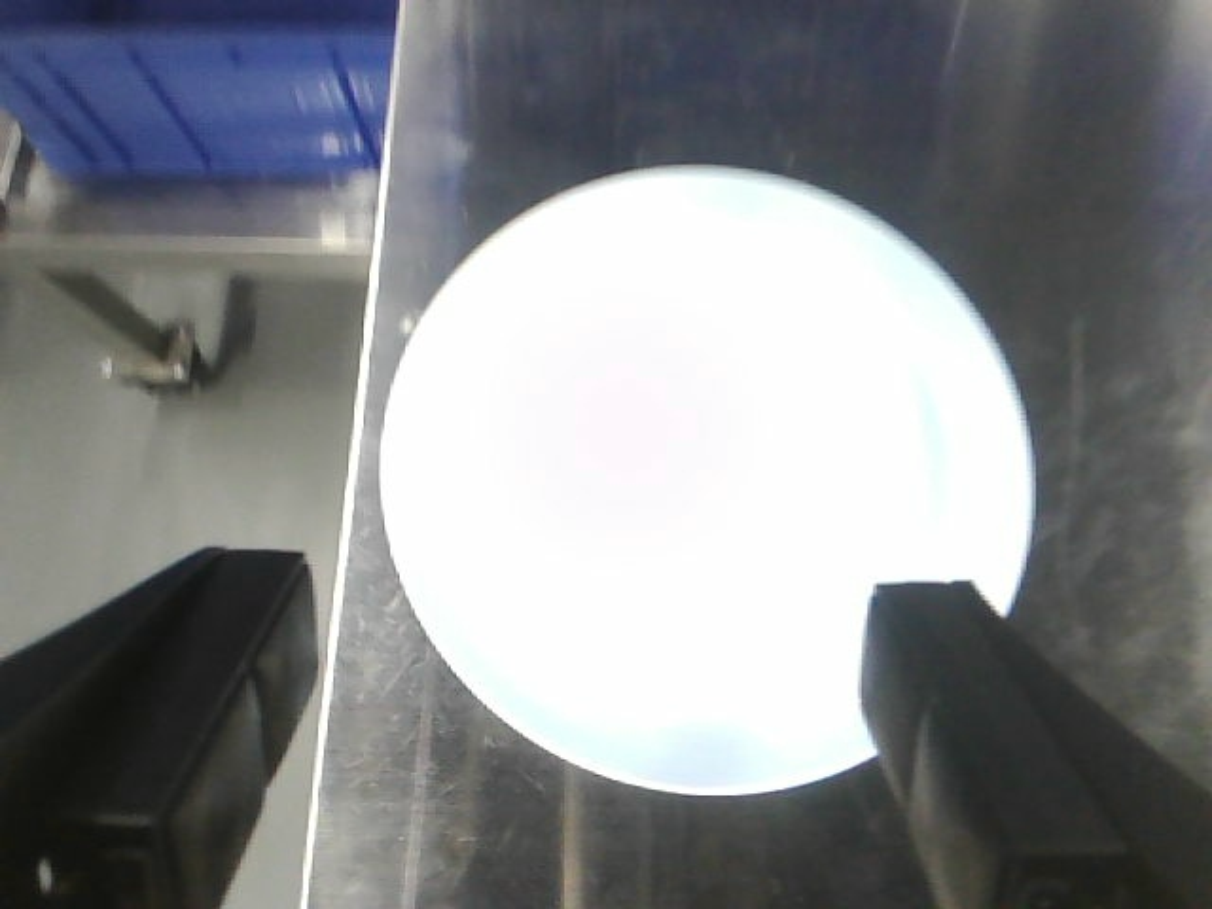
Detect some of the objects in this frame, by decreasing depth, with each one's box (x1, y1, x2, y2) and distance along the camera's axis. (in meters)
- blue plastic crate: [0, 0, 396, 176]; 0.691 m
- white plate: [381, 167, 1032, 793]; 0.294 m

